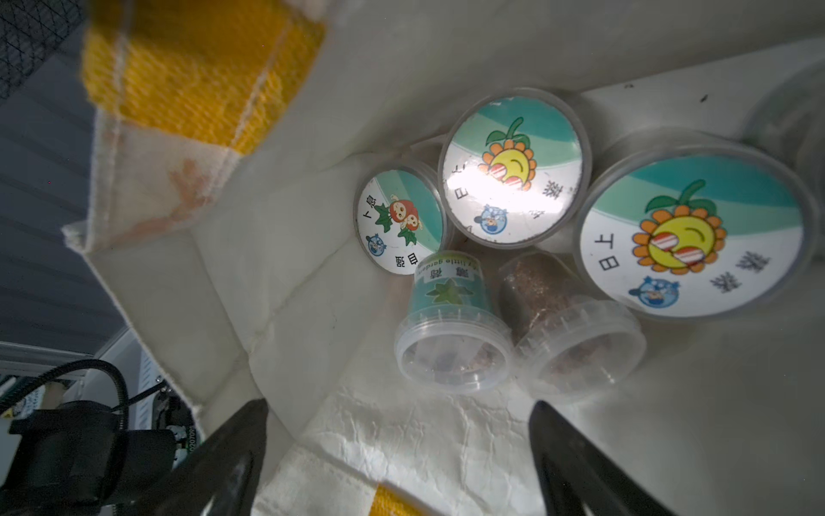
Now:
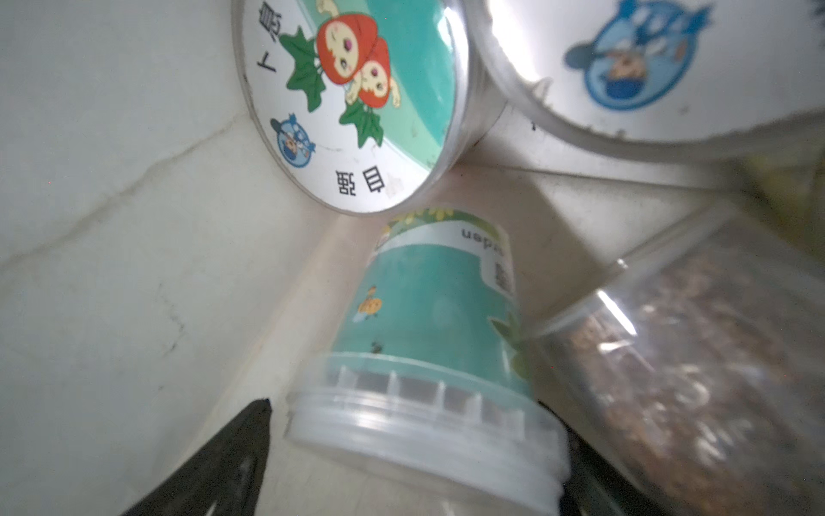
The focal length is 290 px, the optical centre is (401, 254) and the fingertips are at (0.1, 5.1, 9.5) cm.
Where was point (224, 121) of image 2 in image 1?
[350, 240]
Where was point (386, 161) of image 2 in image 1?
[417, 250]
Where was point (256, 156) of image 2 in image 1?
[358, 253]
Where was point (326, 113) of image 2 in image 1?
[392, 233]
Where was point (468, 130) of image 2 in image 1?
[450, 236]
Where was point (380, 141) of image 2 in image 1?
[415, 242]
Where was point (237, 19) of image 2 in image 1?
[357, 199]
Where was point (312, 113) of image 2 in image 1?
[386, 233]
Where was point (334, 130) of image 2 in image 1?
[395, 239]
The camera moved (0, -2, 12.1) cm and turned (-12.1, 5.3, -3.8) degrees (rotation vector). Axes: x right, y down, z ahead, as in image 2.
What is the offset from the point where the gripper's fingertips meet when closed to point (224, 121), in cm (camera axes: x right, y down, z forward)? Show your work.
In image 1: (350, 240)
Lens distortion: small
With the camera's turn undone = (350, 240) rotated by (12.1, -5.3, 3.8) degrees = (323, 172)
Shift in x = 323 - 224 = 99 px
Pixels from centre = 323 - 401 = -78 px
Depth = (focal length × move right - pixels from centre × move ahead) / shift = (290 × 0 - (-78) × 12.1) / 99 = (0 - (-943.8)) / 99 = 943.8 / 99 = 9.5 cm
Right of the camera ≈ -5.8 cm
Down from the camera ≈ -4.1 cm
Offset = (right, down, depth) - fingertips = (-5.8, -4.1, 9.5) - (0.1, 5.1, 9.5) = (-5.9, -9.2, 0.0) cm
Would the fingertips close on that exact spot? no
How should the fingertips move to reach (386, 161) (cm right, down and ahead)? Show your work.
In image 1: (417, 250)
Lens distortion: small, but non-square pixels can throw off triangulation
Estimated depth ≈ 9.4 cm
Right of the camera ≈ -0.5 cm
Down from the camera ≈ -2.8 cm
Offset = (right, down, depth) - fingertips = (-0.5, -2.8, 9.4) - (0.1, 5.1, 9.5) = (-0.6, -7.9, -0.1) cm
Would the fingertips close on that exact spot? no
